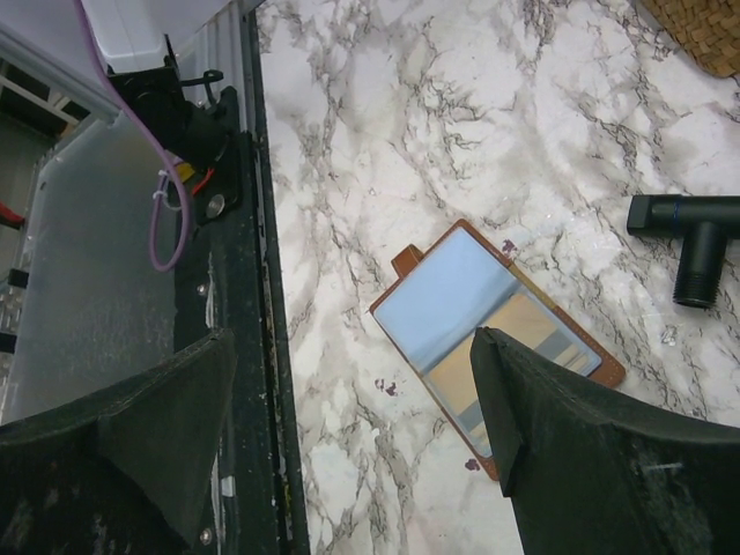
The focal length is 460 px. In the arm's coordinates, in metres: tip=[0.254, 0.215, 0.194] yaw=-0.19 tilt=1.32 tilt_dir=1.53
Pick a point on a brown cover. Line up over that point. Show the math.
Brown cover: pixel (607, 375)
Spot straight below the gripper: (505, 406)
Error right in the picture ≈ 0.064 m
Error up in the picture ≈ 0.012 m
Picture right, in the arm's axes = (cos(yaw), sin(yaw)) = (cos(-0.19), sin(-0.19)) = (0.982, -0.189)
Picture up, in the arm's axes = (-sin(yaw), cos(yaw)) = (0.189, 0.982)
Move = error right × picture right + error up × picture up = 0.064 × (0.982, -0.189) + 0.012 × (0.189, 0.982) = (0.065, 0.000) m
Target = tip + move = (0.254, 0.215) + (0.065, 0.000) = (0.319, 0.215) m
Distance to move = √(0.065² + 0.000²) = 0.065 m
Already lined up (within 0.02 m)? 0.065 ≥ 0.02, so no
